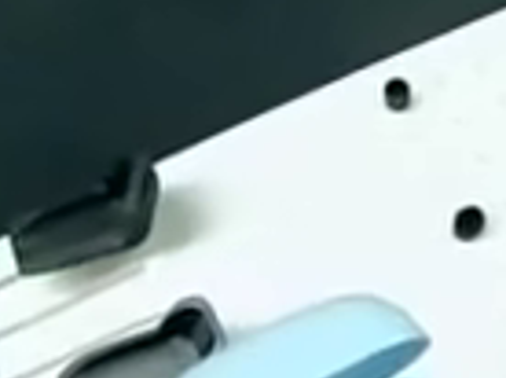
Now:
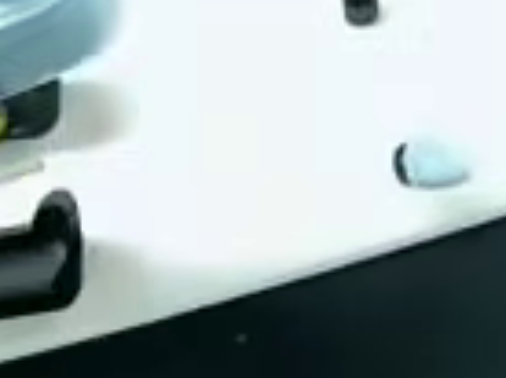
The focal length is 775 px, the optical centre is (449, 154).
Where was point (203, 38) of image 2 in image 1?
[328, 273]
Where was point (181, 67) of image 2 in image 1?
[315, 305]
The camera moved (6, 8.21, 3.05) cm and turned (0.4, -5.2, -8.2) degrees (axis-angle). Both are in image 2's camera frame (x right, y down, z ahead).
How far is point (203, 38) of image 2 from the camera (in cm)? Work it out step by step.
Match in image 1: (328, 273)
Lens distortion: too large to triangulate
Depth by eye ~ 25.8 cm
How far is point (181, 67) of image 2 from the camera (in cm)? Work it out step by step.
Match in image 1: (315, 305)
Lens distortion: too large to triangulate
Depth by eye ~ 25.4 cm
